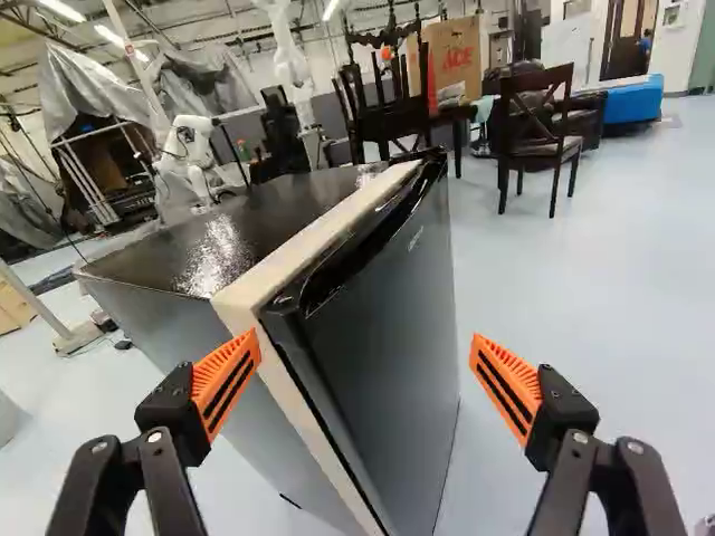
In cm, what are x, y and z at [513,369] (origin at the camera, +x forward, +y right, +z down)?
(11.7, 6.4, 4.0)

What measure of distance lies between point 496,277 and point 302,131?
5.139ft

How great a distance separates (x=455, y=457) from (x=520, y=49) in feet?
15.887

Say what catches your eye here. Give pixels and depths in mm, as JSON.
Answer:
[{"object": "fridge", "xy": [385, 334], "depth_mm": 312}, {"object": "dark chair", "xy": [539, 134], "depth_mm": 1787}]

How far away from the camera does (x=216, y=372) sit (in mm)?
113

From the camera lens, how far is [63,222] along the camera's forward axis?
4.301 m

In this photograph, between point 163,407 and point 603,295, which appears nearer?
point 163,407

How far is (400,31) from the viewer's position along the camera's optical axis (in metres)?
1.824

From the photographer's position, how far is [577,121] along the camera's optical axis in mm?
2470

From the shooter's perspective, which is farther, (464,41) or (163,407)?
(464,41)

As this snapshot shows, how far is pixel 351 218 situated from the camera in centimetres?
29.7

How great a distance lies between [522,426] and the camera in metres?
0.104

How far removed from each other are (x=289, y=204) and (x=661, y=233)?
6.779 ft

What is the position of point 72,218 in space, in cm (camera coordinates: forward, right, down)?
(423.3, -484.3, -98.1)

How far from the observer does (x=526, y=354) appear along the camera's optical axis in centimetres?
102.3

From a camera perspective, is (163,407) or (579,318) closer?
(163,407)

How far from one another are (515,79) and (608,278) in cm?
131.7

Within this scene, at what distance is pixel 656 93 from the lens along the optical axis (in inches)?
108.36
